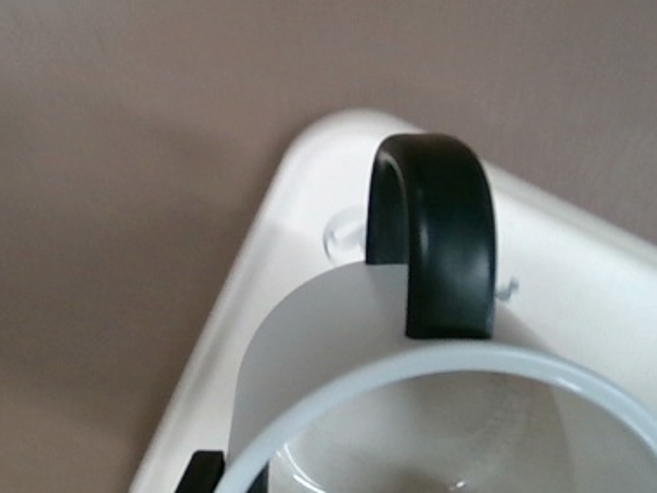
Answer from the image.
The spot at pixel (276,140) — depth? 28.2 cm
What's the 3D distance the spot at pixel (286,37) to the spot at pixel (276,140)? 4.2 cm
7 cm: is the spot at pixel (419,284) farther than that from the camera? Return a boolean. True
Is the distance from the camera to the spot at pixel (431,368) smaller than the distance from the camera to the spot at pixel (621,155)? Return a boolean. True
